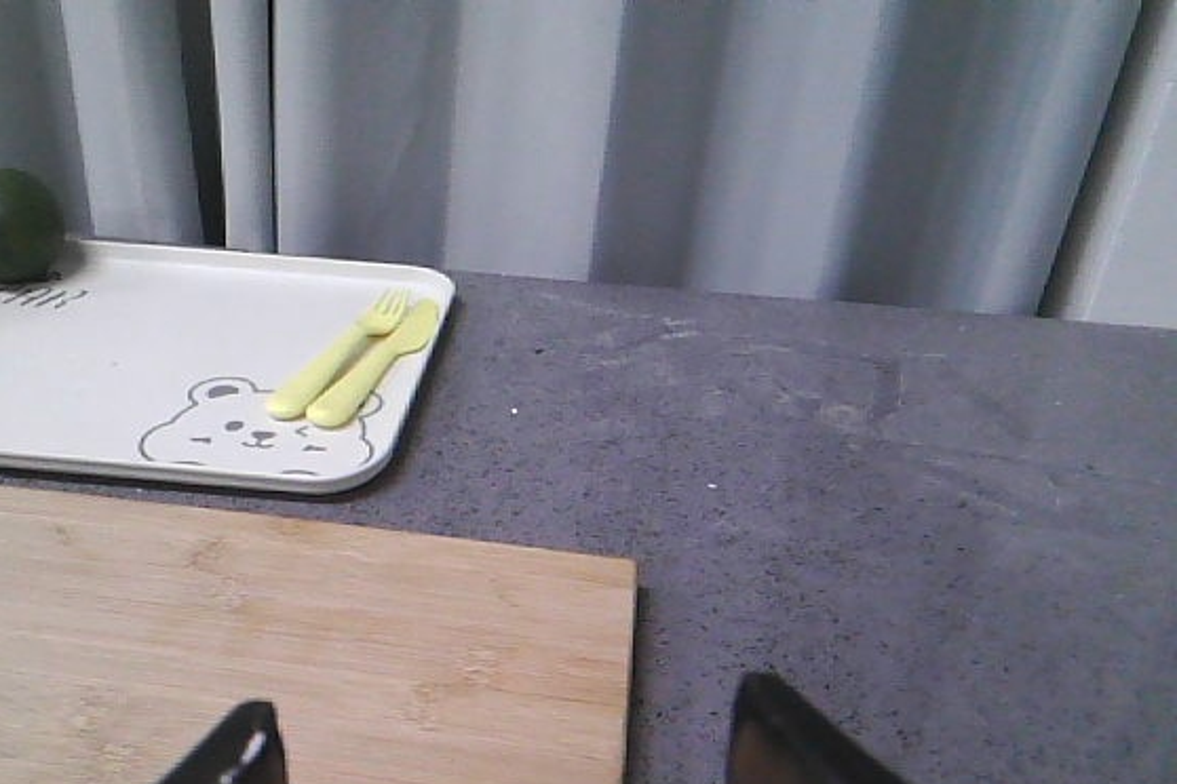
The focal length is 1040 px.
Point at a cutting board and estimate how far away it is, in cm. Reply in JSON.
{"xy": [17, 686], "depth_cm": 35.5}
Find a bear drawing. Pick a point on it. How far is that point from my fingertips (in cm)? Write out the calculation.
Where the fingertips would meet: at (522, 766), depth ≈ 11.7 cm
Bear drawing: at (222, 430), depth ≈ 52.5 cm
Forward = object depth - fingertip depth = 52.5 - 11.7 = 40.8 cm
Right of the fingertips ≈ -14.1 cm
Down from the fingertips ≈ -5.7 cm
Straight-line distance = sqrt(forward^2 + right^2 + down^2) = sqrt(40.8^2 + (-14.1)^2 + (-5.7)^2) = 43.5 cm
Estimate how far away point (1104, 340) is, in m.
0.652
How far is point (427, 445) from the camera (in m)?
0.526
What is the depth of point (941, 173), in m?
0.686
